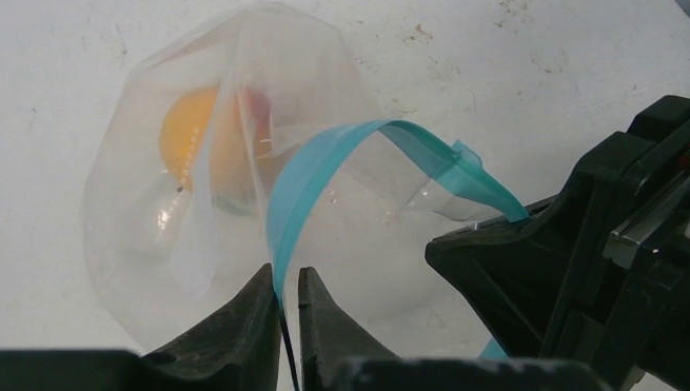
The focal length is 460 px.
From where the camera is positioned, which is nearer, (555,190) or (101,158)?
(555,190)

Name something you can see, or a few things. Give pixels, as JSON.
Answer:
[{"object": "clear zip-top bag", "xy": [178, 227]}]

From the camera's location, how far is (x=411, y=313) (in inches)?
12.92

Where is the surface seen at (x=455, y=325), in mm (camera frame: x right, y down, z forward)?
(78, 92, 325)

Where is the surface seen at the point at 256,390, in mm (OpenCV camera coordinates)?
(-18, 40, 90)

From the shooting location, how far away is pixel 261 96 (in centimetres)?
34.8

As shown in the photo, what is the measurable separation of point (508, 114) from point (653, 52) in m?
0.101

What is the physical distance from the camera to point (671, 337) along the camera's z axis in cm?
13.4

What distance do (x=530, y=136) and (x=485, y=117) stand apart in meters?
0.033

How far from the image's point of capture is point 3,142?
0.375 metres

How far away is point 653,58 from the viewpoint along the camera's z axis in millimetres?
328

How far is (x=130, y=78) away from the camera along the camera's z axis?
14.44 inches

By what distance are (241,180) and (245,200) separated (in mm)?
16

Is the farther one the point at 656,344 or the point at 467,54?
the point at 467,54

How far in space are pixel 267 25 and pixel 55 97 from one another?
0.193 meters

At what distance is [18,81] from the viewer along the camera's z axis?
14.88 inches

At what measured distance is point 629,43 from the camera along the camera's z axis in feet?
1.083

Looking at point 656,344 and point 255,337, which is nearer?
point 255,337
